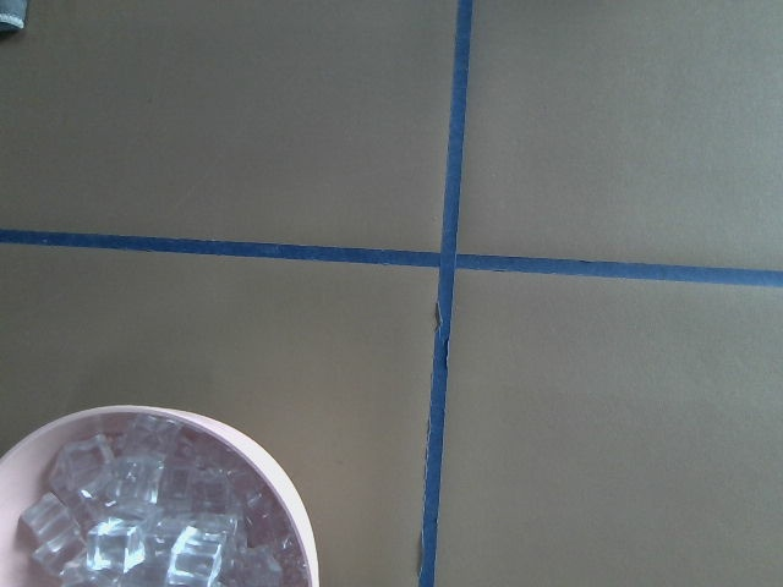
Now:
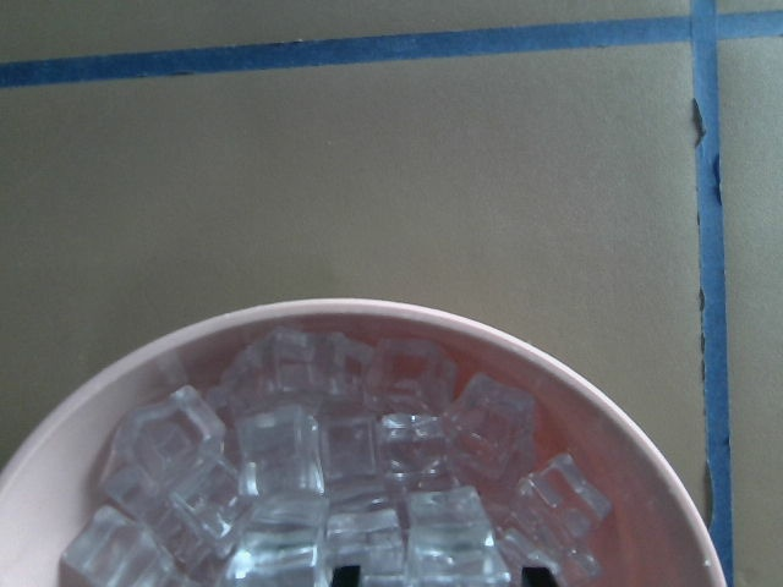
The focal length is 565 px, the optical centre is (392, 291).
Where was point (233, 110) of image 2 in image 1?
[170, 274]
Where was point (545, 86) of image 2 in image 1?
[349, 283]
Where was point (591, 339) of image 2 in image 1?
[358, 440]
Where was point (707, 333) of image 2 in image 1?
[430, 448]
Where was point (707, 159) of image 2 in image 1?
[441, 339]
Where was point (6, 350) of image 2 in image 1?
[23, 394]
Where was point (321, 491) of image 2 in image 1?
[154, 501]
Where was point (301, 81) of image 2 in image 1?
[210, 263]
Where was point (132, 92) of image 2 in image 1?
[117, 257]
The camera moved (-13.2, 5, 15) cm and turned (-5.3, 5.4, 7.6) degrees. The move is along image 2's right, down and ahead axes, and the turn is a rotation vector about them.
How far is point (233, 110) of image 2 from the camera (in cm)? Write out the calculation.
In image 1: (170, 274)
Lens distortion: small
Without the rotation = (170, 274) rotated by (5.3, -5.4, -7.6) degrees = (101, 254)
Disparity in y = 254 - 110 = 144 px
Pixels from centre = 254 - 291 = -37 px
Depth = (focal length * move down - pixels from centre * move ahead) / disparity = (565 * 5 - (-37) * 15) / 144 = (2825 - (-555)) / 144 = 3380 / 144 = 23.5 cm
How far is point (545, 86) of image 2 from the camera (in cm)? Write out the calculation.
In image 1: (349, 283)
Lens distortion: small
Without the rotation = (349, 283) rotated by (5.3, -5.4, -7.6) degrees = (290, 240)
Disparity in x = 290 - 545 = -255 px
Pixels from centre = 290 - 392 = -102 px
Depth = (focal length * move right - pixels from centre * move ahead) / disparity = (565 * (-13.2) - (-102) * 15) / (-255) = (-7458 - (-1530)) / (-255) = -5928 / (-255) = 23.2 cm
